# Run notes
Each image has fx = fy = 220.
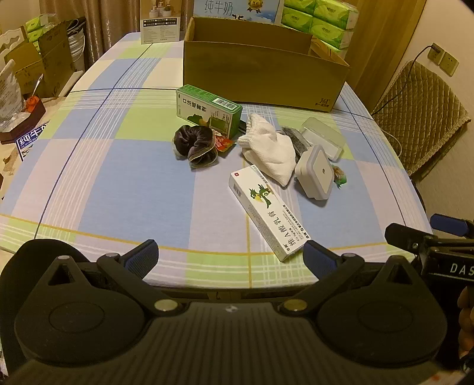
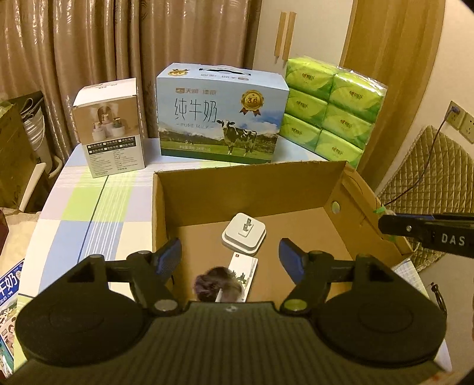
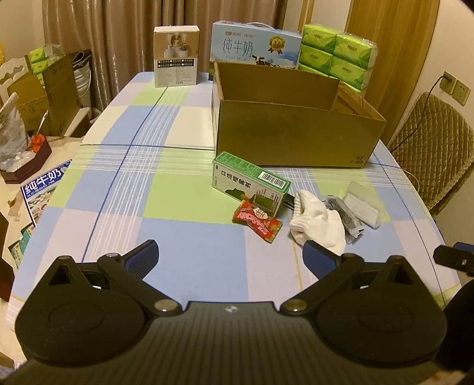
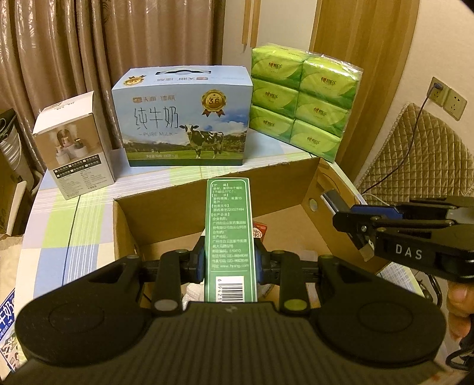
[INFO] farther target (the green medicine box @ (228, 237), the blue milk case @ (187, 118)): The blue milk case
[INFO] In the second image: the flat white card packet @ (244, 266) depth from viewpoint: 0.314 m
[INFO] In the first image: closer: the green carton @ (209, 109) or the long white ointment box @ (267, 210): The long white ointment box
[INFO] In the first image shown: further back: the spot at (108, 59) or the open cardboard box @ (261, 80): The spot at (108, 59)
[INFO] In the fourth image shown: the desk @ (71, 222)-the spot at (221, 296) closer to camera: The spot at (221, 296)
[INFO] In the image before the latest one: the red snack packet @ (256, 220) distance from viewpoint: 0.304 m
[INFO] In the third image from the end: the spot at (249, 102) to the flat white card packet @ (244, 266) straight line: 0.312 m
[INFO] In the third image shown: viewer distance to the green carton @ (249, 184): 0.311 m
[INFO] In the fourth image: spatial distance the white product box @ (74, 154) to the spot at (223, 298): 0.405 m
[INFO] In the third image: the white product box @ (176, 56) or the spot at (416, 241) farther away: The white product box @ (176, 56)
